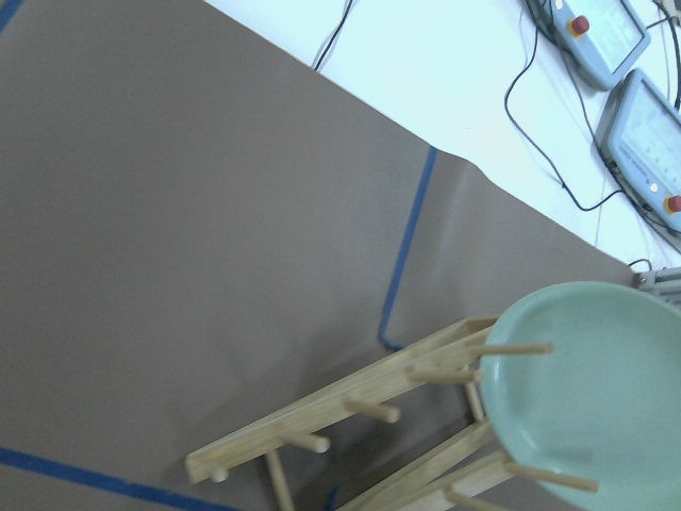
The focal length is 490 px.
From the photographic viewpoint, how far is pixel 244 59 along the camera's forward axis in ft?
1.495

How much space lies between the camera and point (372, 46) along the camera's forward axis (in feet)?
2.194

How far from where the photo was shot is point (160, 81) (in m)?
0.415

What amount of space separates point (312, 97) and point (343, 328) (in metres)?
0.225

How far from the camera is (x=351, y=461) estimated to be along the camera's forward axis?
0.434 metres

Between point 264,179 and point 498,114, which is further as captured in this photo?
point 498,114

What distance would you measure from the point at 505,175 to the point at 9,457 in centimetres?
67.9

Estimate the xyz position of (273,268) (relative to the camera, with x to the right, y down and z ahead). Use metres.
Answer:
(-0.058, 0.010, 0.433)

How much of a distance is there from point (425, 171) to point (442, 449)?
0.916ft

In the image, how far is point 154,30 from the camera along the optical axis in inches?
16.58

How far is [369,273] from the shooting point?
0.477 metres

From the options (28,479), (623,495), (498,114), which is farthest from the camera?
(498,114)

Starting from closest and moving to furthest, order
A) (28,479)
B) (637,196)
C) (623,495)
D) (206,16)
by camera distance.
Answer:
(28,479)
(623,495)
(206,16)
(637,196)

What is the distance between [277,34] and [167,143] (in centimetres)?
27.1

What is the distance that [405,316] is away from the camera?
19.19 inches

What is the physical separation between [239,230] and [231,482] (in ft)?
0.666

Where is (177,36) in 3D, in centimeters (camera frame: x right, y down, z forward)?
(-14.2, -19.2, 42.9)

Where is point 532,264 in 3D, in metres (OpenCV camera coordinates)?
(0.226, 0.008, 0.583)

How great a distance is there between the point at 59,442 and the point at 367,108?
1.306ft

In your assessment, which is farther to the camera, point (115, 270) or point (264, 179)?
point (264, 179)

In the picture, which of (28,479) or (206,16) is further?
(206,16)

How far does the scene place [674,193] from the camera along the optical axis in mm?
889

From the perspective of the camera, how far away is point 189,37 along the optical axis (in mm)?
435
